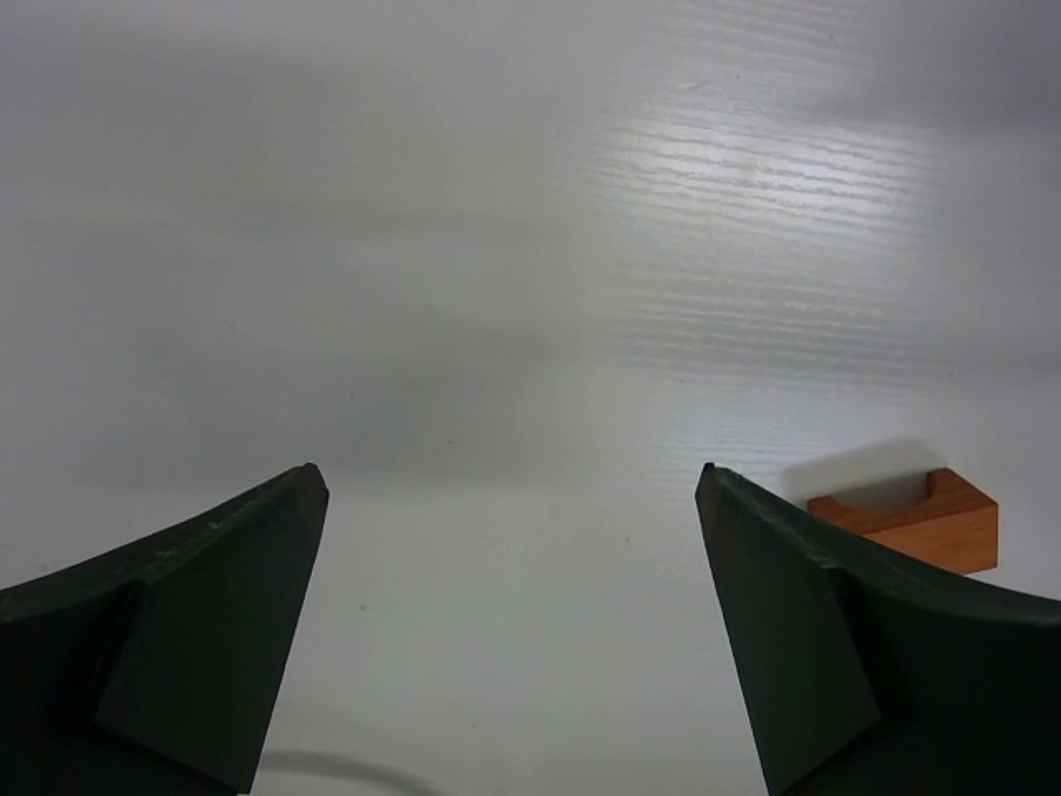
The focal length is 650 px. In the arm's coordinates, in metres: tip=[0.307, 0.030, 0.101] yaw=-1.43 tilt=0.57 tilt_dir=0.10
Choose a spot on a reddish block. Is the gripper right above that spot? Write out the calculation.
Reddish block: pixel (920, 518)
Where the gripper would land: (510, 374)
Offset right in the picture ≈ 0.149 m
Offset up in the picture ≈ -0.050 m
Picture right, in the arm's axes = (cos(yaw), sin(yaw)) = (cos(-1.43), sin(-1.43)) = (0.140, -0.990)
Picture up, in the arm's axes = (-sin(yaw), cos(yaw)) = (0.990, 0.140)
Move = offset right × picture right + offset up × picture up = 0.149 × (0.140, -0.990) + (-0.050) × (0.990, 0.140) = (-0.029, -0.155) m
New position = tip + move = (0.307, 0.030) + (-0.029, -0.155) = (0.278, -0.125) m
Length of the move = √((-0.029)² + (-0.155)²) = 0.158 m
Lined up (within 0.02 m)? 0.158 ≥ 0.02, so no
